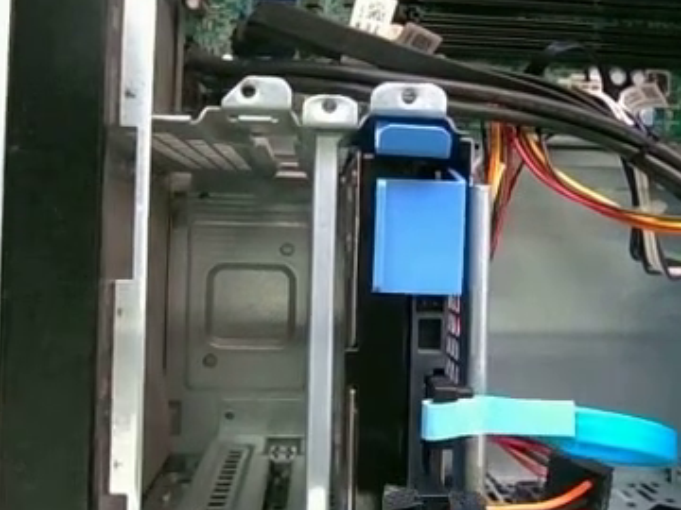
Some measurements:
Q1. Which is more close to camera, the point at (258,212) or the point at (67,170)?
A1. the point at (67,170)

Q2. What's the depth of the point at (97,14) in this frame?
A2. 15.0 cm

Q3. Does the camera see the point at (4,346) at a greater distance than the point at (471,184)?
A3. no

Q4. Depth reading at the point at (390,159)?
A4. 17.4 cm

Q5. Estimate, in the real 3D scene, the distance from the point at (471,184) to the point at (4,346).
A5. 10.9 cm

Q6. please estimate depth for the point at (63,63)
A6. 15.0 cm

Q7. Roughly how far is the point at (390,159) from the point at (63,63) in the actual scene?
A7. 7.2 cm

